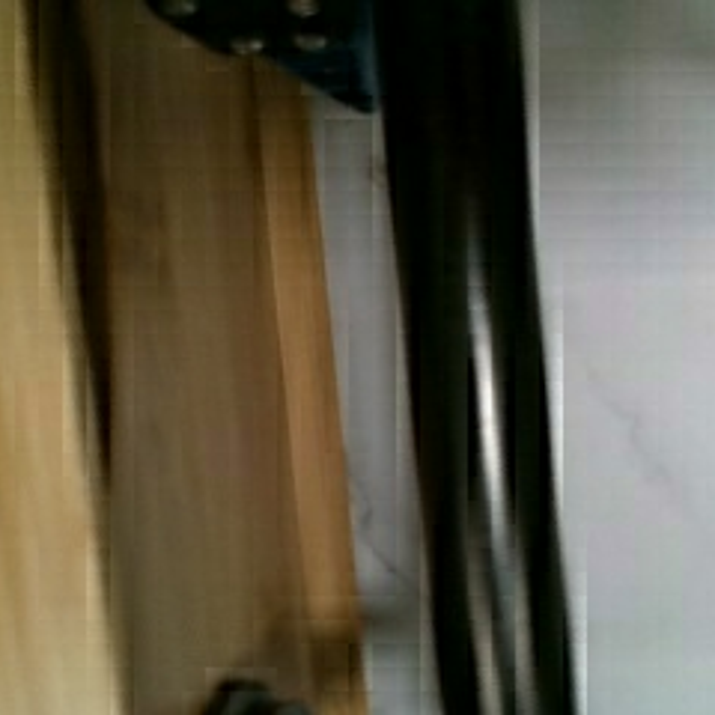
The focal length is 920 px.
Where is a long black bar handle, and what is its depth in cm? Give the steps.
Location: (448, 43)
Endpoints: (409, 363), (539, 351)
Apparent size = sqrt((539 - 409)**2 + (363 - 351)**2) = 131 px
Actual size ~ 1.9 cm
Distance from the camera = focal length * actual size / apparent size = 920 * 1.9 / 131 = 13.3 cm
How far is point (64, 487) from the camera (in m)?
0.10
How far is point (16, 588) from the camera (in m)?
0.10
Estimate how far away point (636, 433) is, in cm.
21.7
